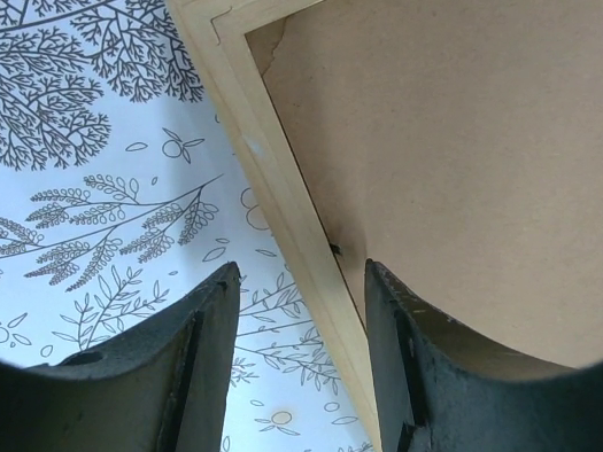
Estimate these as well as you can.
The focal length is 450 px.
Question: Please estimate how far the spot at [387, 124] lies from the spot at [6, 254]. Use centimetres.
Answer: Approximately 13.2 centimetres

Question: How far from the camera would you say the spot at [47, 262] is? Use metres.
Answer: Approximately 0.153 metres

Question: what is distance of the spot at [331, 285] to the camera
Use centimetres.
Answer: Approximately 16.0 centimetres

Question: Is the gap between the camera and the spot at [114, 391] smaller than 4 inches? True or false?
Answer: True

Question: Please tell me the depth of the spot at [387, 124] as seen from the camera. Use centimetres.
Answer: Approximately 13.8 centimetres

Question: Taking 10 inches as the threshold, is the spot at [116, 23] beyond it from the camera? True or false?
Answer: False

